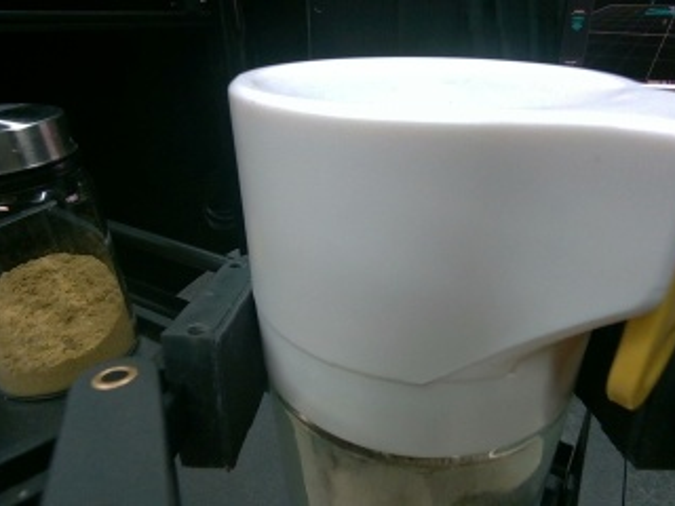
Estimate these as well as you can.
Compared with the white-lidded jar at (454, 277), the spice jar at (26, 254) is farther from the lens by 15 cm.
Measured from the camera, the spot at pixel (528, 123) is 4 cm away.
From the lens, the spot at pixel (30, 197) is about 20 cm away.
